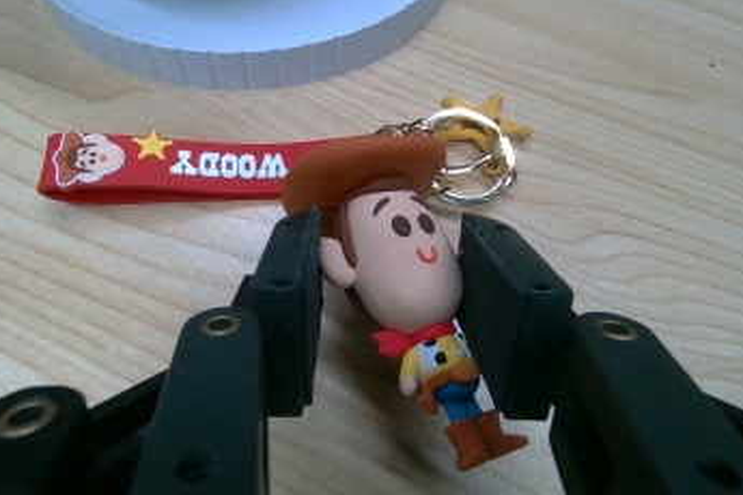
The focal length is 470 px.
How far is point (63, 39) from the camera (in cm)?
16.5
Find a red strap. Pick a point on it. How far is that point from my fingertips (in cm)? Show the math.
Where the fingertips would meet: pixel (389, 263), depth ≈ 11.2 cm
Red strap: pixel (104, 168), depth ≈ 12.3 cm
Forward = object depth − fingertip depth = 12.3 − 11.2 = 1.1 cm
Right of the fingertips ≈ -7.4 cm
Down from the fingertips ≈ -2.4 cm
Distance = √(forward² + right² + down²) = √(1.1² + (-7.4)² + (-2.4)²) = 7.9 cm
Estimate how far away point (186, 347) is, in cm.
6.4
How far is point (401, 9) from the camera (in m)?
0.16
